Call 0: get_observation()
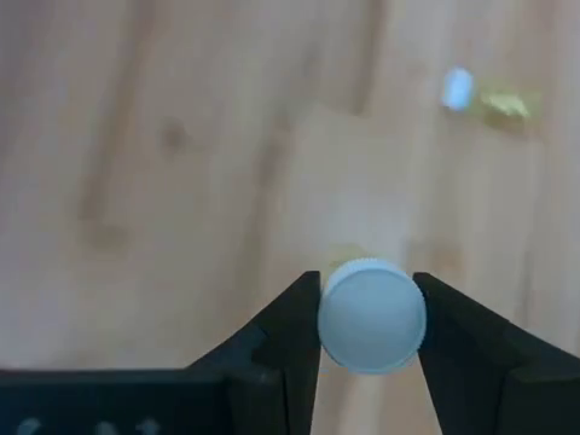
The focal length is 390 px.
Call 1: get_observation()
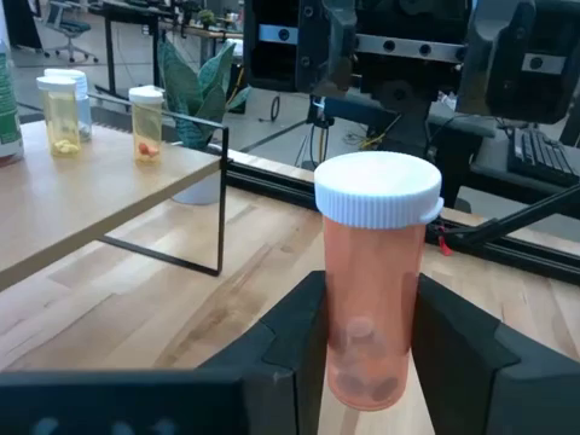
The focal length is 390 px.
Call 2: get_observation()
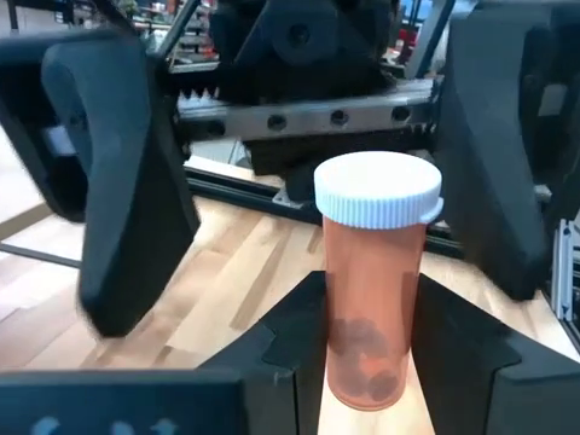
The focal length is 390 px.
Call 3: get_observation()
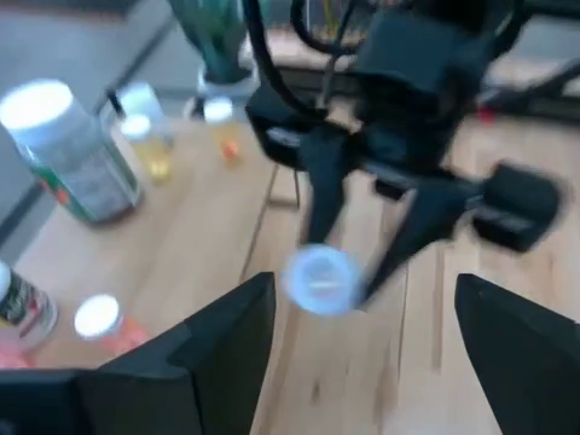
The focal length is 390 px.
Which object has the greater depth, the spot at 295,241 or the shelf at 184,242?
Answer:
The spot at 295,241 is deeper.
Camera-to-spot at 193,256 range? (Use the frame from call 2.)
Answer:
I'd say 51.1 centimetres.
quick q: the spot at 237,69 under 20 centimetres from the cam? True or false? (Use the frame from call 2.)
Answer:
true
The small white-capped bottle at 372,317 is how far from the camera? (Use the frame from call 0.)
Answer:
Maybe 8.7 centimetres.
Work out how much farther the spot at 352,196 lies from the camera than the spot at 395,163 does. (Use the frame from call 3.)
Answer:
Around 32.7 centimetres deeper.
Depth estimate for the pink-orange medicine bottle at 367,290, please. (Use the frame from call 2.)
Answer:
I'd estimate 7.8 centimetres.
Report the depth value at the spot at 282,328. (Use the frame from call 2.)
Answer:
Roughly 7.3 centimetres from the viewpoint.
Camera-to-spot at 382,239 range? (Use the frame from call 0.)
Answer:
I'd estimate 26.1 centimetres.
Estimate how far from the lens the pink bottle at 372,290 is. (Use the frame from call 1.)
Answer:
7.7 centimetres.
